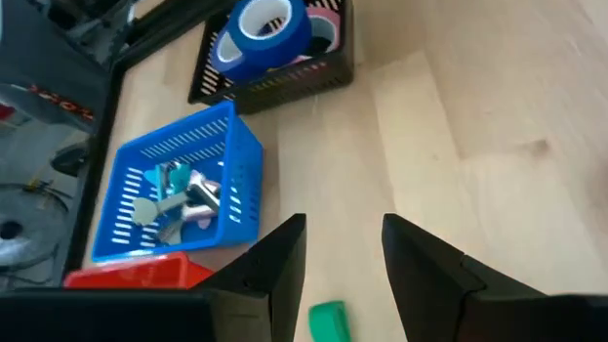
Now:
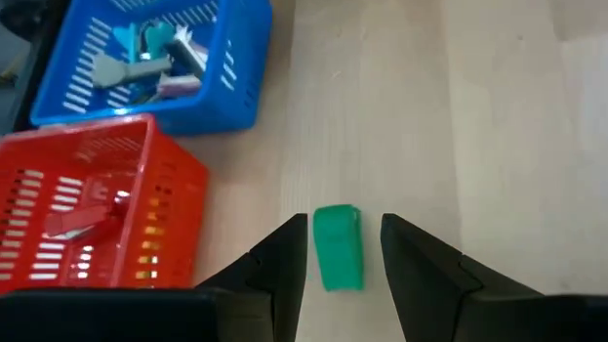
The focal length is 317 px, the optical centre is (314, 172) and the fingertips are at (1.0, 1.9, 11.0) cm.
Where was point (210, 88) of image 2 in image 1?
[224, 230]
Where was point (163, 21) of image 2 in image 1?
[181, 161]
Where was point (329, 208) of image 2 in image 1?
[319, 306]
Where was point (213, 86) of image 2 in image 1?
[226, 228]
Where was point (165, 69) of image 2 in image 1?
[186, 201]
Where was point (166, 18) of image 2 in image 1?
[182, 157]
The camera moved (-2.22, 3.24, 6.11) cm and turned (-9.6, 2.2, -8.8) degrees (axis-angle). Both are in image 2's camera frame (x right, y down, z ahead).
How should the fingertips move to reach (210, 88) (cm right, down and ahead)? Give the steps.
Same point in image 1: (224, 230)
Lens distortion: small
With the camera's turn undone = (224, 230) rotated by (9.6, -2.2, 8.8) degrees = (208, 162)
Parallax in y = 162 − 88 = 74 px
Pixels from centre = 162 − 172 = -10 px
Depth = (focal length × move down − pixels from centre × move ahead) / parallax = (317 × 3.24 − (-10) × 6.11) / 74 = (1027.08 − (-61.1)) / 74 = 1088.18 / 74 = 14.7 cm
Right of the camera = (x − centre x) × depth / focal length = (210 − 314) × 14.7 / 317 = -4.8 cm
Down from the camera = (y − centre y) × depth / focal length = (88 − 172) × 14.7 / 317 = -3.9 cm
From the fingertips = (right, down, depth) − fingertips = (-4.8, -3.9, 14.7) − (1.0, 1.9, 11.0) = (-5.8, -5.8, 3.7) cm
Would closing now pinch that exact spot? no
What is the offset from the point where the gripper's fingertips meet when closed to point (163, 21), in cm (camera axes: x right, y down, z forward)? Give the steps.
Same point in image 1: (181, 161)
Lens distortion: small
With the camera's turn undone = (181, 161) rotated by (9.6, -2.2, 8.8) degrees = (170, 84)
Parallax in y = 84 − 21 = 63 px
Pixels from centre = 84 − 172 = -88 px
Depth = (focal length × move down − pixels from centre × move ahead) / parallax = (317 × 3.24 − (-88) × 6.11) / 63 = (1027.08 − (-537.68)) / 63 = 1564.76 / 63 = 24.8 cm
Right of the camera = (x − centre x) × depth / focal length = (163 − 314) × 24.8 / 317 = -11.8 cm
Down from the camera = (y − centre y) × depth / focal length = (21 − 172) × 24.8 / 317 = -11.8 cm
From the fingertips = (right, down, depth) − fingertips = (-11.8, -11.8, 24.8) − (1.0, 1.9, 11.0) = (-12.8, -13.7, 13.8) cm
Would closing now pinch that exact spot? no
